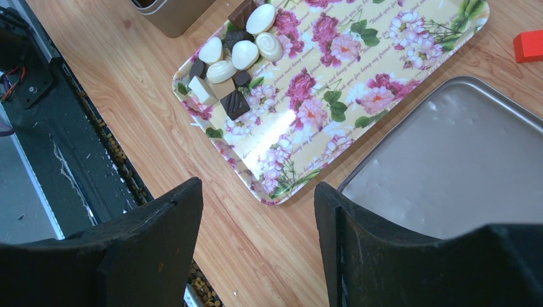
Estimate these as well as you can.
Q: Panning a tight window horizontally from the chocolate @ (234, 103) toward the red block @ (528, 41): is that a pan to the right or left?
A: Right
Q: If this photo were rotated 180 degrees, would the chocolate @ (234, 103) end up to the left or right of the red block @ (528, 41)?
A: Right
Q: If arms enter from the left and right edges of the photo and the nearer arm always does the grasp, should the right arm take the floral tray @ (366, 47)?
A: Yes
